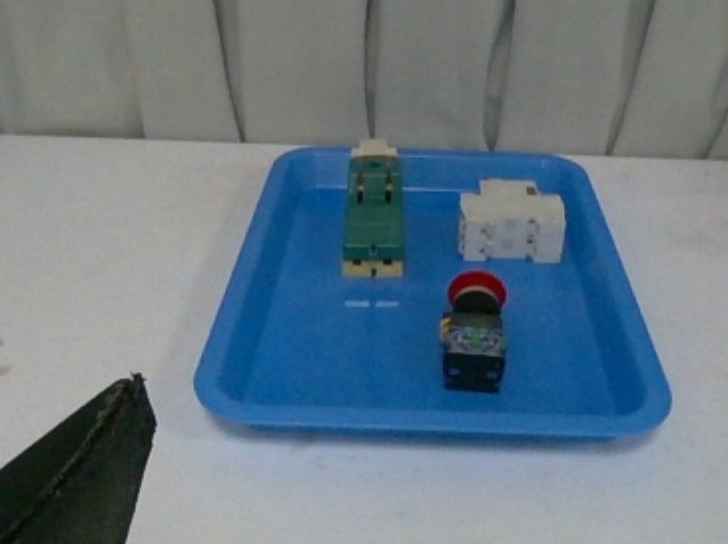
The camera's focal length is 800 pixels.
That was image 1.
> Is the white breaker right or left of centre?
right
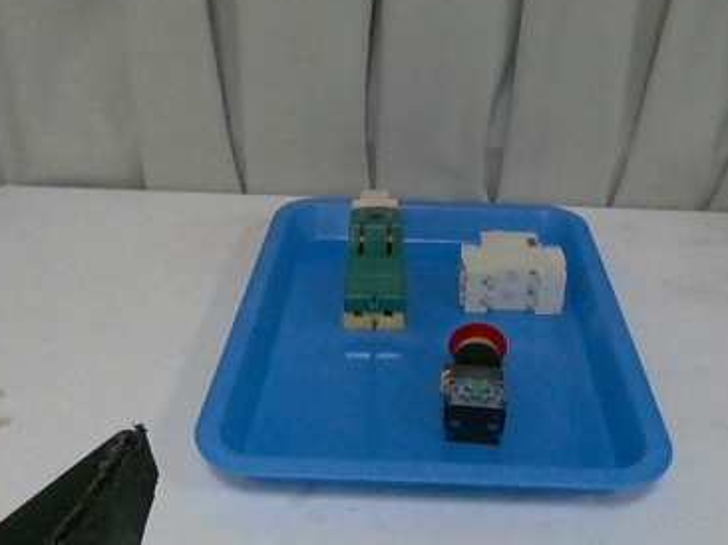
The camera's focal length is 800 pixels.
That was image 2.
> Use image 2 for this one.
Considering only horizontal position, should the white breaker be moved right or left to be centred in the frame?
left
